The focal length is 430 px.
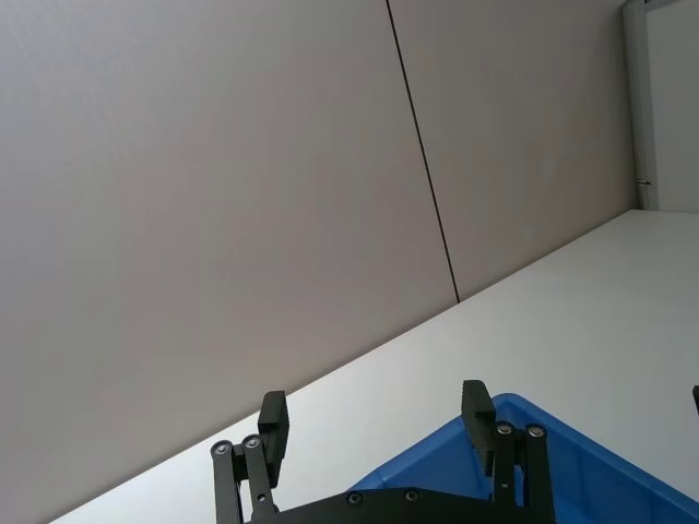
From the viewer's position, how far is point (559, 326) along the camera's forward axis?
524 millimetres

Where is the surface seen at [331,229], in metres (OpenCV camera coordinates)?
(-0.025, -0.032, 0.544)

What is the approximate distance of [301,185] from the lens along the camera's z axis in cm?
51.9

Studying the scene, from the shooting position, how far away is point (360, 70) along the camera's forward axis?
1.740 feet

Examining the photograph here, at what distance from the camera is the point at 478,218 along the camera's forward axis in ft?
2.120

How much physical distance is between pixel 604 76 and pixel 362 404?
650mm

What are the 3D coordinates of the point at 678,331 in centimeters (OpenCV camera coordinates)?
(35.2, 8.2, 45.9)

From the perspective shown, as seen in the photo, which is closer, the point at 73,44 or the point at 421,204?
the point at 73,44

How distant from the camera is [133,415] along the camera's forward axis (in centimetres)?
46.4

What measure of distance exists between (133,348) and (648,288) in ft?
2.043

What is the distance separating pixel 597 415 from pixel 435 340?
217 mm

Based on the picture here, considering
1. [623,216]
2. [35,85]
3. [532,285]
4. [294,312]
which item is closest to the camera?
[35,85]

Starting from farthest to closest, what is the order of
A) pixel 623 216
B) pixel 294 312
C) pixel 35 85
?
pixel 623 216 → pixel 294 312 → pixel 35 85

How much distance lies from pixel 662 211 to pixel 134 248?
2.689 ft

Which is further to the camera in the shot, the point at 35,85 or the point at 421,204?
the point at 421,204

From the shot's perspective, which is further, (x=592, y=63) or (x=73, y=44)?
(x=592, y=63)

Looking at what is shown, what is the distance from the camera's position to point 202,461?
459mm

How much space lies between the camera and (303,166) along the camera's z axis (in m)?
0.516

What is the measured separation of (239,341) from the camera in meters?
0.508

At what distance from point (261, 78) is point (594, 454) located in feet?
1.518

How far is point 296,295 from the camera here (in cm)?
53.4

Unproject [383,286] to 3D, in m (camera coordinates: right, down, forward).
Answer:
(0.044, 0.042, 0.591)

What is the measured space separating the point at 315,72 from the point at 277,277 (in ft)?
0.812
